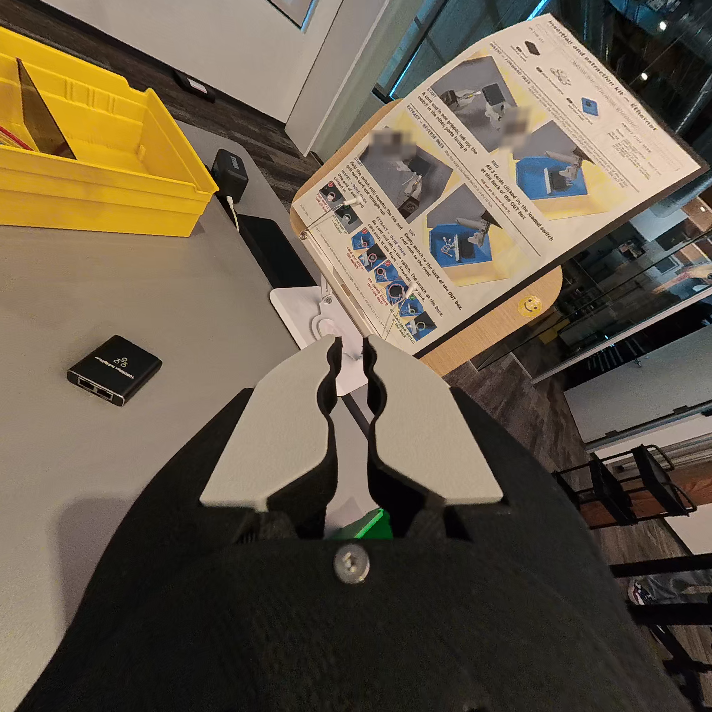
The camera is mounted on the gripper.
In camera coordinates, the point at column 427, row 451 has a depth of seven centimetres.
Looking through the camera, the point at column 57, row 85 is about thirty-nine centimetres away.
The real-world distance between the point at column 537, row 208 and the point at column 49, row 655 is approximately fifty-seven centimetres.
Straight-line distance, the point at column 427, row 451 to the point at column 72, row 376: thirty-five centimetres.
The point at column 91, row 390 has a depth from the camera of twenty-nine centimetres.
In camera coordinates, the point at column 537, row 208 has a depth of thirty-four centimetres.
In this photo, of the point at column 72, row 376 and the point at column 49, row 655, the more distant one is the point at column 72, row 376.
The point at column 540, row 404 sits three hundred thirty-six centimetres from the camera.
